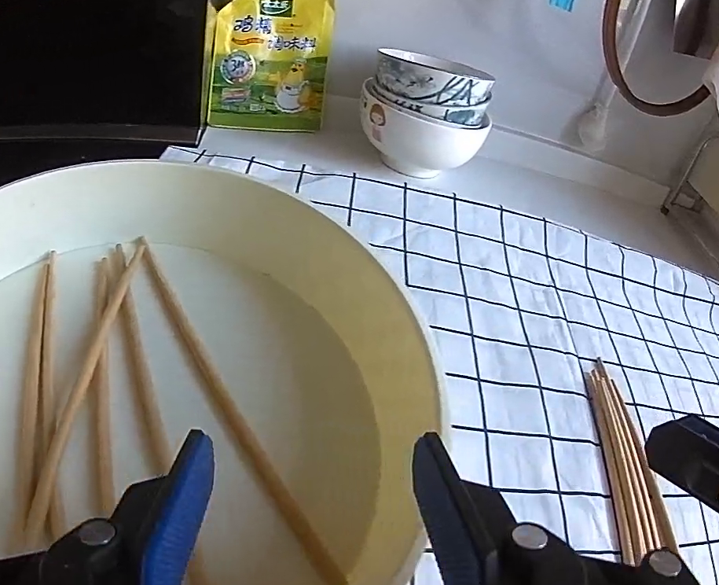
Q: depth of the surface at <220, 51>
Measure in metres. Roughly is fine.
A: about 0.45 m
Q: How far back from the lens is the surface at <242, 244>? Measure in metres. Roughly is fine.
A: about 0.29 m
Q: At what distance from the camera does the surface at <353, 262> appear? Measure in metres. Roughly is fine.
A: about 0.25 m
